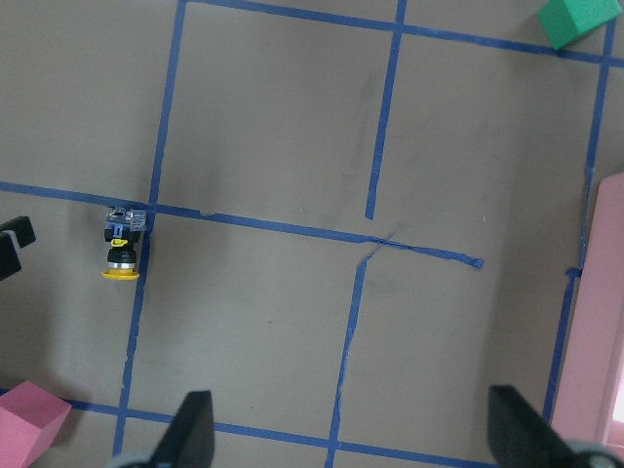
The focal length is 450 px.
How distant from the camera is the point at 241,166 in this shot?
0.51m

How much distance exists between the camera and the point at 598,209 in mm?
500

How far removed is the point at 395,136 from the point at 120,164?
0.31m

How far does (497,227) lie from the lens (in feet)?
1.67

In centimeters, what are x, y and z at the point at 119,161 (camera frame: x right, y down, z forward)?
(-21.7, -8.3, 50.6)

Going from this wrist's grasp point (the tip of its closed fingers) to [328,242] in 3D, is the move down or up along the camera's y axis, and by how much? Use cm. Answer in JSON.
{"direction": "up", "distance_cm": 5.0}

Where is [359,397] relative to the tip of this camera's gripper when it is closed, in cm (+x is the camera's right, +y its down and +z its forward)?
(4.0, 12.6, 35.5)

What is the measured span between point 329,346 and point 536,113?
350 millimetres

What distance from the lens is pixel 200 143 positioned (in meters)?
0.51

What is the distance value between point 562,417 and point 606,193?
0.25 m

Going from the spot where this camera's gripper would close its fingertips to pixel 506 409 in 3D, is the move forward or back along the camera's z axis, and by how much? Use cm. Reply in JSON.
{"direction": "back", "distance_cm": 2.9}

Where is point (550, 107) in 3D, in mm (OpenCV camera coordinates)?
(265, -143, 504)

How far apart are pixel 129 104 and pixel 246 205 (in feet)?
0.56

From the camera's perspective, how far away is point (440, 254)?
51.0 centimetres

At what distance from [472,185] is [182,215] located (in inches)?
12.85

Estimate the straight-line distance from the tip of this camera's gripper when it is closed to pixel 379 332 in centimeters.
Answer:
36.2

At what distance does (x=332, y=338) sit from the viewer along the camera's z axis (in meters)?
0.51

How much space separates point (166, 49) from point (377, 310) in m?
0.38

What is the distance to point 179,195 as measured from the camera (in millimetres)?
508

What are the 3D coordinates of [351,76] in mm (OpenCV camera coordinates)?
(42, -177, 502)

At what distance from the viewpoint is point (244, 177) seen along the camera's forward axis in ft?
1.66

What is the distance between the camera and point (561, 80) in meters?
0.50
